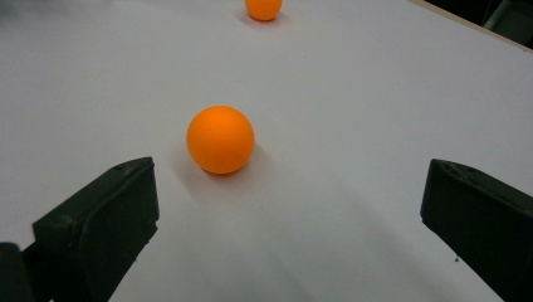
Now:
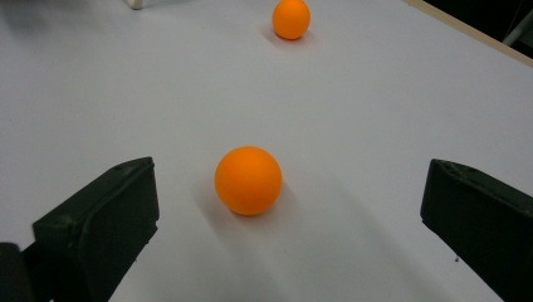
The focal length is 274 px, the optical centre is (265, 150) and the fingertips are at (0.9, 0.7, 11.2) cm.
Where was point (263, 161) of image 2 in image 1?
[235, 119]
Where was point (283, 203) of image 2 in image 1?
[258, 162]
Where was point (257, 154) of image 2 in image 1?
[229, 113]
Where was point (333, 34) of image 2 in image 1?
[307, 15]
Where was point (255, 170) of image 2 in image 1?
[229, 129]
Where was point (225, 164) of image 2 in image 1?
[198, 123]
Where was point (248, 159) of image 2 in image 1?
[220, 117]
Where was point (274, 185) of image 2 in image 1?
[248, 143]
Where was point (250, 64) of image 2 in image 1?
[225, 43]
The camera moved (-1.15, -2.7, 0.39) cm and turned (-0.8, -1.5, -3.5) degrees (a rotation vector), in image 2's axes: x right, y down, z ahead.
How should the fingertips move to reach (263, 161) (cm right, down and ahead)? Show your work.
In image 1: (235, 119)
Lens distortion: small
Corrected for the turn = (235, 119) rotated by (0.8, 1.5, 3.5) degrees = (244, 114)
Shift in y = 114 - 161 = -47 px
Pixels from centre = 114 - 150 = -36 px
Depth = (focal length * move down - pixels from centre * move ahead) / shift = (274 * (-2.7) - (-36) * 0.39) / (-47) = (-739.8 - (-14.04)) / (-47) = -725.76 / (-47) = 15.4 cm
Right of the camera = (x - centre x) * depth / focal length = (263 - 265) * 15.4 / 274 = -0.1 cm
Down from the camera = (y - centre y) * depth / focal length = (161 - 150) * 15.4 / 274 = 0.6 cm
From the fingertips = (right, down, depth) - fingertips = (-0.1, 0.6, 15.4) - (0.9, 0.7, 11.2) = (-1.0, -0.1, 4.2) cm
Between the fingers? no
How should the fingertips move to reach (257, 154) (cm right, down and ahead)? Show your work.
In image 1: (229, 113)
Lens distortion: small
Corrected for the turn = (229, 113) rotated by (0.8, 1.5, 3.5) degrees = (239, 107)
Shift in y = 107 - 154 = -47 px
Pixels from centre = 107 - 150 = -43 px
Depth = (focal length * move down - pixels from centre * move ahead) / shift = (274 * (-2.7) - (-43) * 0.39) / (-47) = (-739.8 - (-16.77)) / (-47) = -723.03 / (-47) = 15.4 cm
Right of the camera = (x - centre x) * depth / focal length = (257 - 265) * 15.4 / 274 = -0.4 cm
Down from the camera = (y - centre y) * depth / focal length = (154 - 150) * 15.4 / 274 = 0.2 cm
From the fingertips = (right, down, depth) - fingertips = (-0.4, 0.2, 15.4) - (0.9, 0.7, 11.2) = (-1.3, -0.5, 4.2) cm
Between the fingers? no
